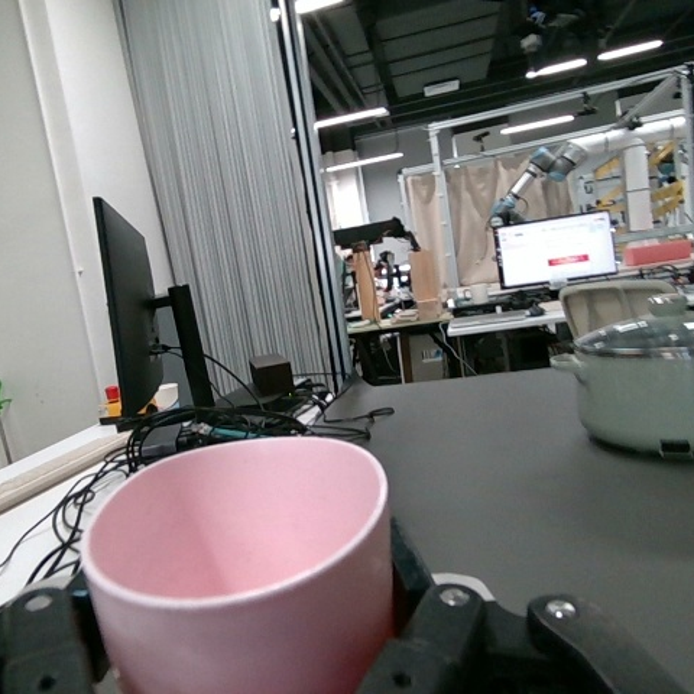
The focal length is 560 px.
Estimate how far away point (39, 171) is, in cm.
229.0
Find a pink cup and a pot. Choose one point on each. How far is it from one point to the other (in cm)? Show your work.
Pink cup: at (245, 567), depth ≈ 16.5 cm
Pot: at (671, 380), depth ≈ 67.2 cm
Offset across the image ≈ 46.7 cm
Depth offset = 67.2 - 16.5 = 50.7 cm
Total distance = √(offset across the image² + depth offset²) = √(46.7² + 50.7²) = 68.9 cm
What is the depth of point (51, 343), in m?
2.406
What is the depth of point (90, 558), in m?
0.114
